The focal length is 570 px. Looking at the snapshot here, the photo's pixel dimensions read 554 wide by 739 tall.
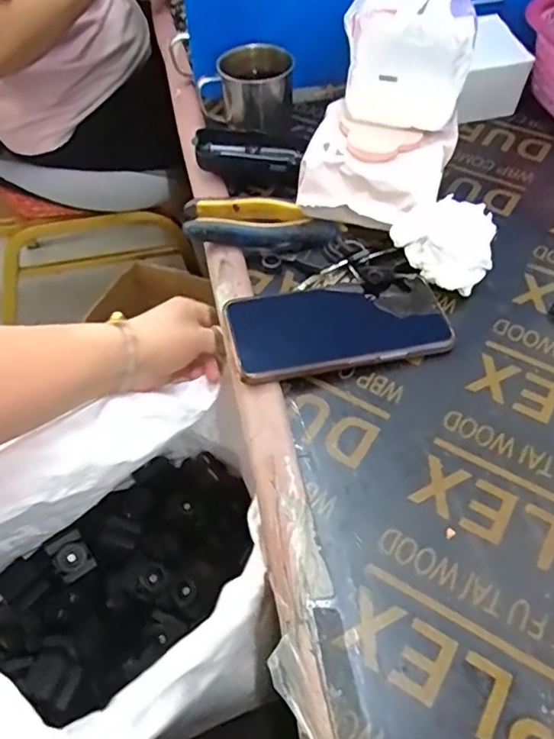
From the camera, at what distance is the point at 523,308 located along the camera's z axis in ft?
1.480

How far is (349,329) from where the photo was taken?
0.521 m

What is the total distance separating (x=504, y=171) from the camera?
55.8 centimetres

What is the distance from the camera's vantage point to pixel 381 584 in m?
0.328

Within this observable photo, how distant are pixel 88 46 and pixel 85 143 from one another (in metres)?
0.140

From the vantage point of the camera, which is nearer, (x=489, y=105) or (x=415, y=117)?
(x=415, y=117)

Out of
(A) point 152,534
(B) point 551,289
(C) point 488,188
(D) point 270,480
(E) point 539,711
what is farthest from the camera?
(A) point 152,534

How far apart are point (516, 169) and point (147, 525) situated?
1.821 ft

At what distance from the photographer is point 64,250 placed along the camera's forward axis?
4.622 ft

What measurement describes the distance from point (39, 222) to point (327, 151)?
717 millimetres

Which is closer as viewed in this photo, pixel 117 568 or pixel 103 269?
pixel 117 568

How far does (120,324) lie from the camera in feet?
1.557

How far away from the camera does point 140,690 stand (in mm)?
352

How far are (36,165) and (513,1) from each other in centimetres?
73.3

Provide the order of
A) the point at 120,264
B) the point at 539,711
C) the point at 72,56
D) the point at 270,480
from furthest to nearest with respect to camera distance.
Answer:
the point at 120,264 → the point at 72,56 → the point at 270,480 → the point at 539,711

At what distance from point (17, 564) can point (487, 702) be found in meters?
0.557

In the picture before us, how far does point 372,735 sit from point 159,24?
850 mm

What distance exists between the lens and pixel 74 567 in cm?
64.1

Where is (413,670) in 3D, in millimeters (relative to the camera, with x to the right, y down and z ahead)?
(72, 160, 302)

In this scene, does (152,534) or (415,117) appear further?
(152,534)

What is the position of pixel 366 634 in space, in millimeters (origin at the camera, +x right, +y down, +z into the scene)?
(49, 145, 312)

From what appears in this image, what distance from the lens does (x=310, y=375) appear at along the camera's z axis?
410 millimetres

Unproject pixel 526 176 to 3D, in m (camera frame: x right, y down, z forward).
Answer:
(0.243, -0.187, 0.553)
